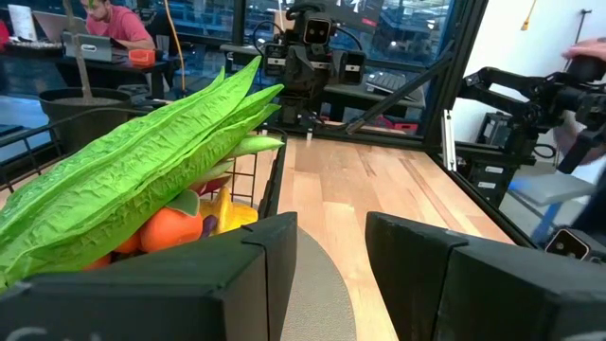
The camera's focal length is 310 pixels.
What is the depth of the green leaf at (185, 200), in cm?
25.4
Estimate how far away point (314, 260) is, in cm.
40.1
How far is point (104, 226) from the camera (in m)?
0.185
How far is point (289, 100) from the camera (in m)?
0.579
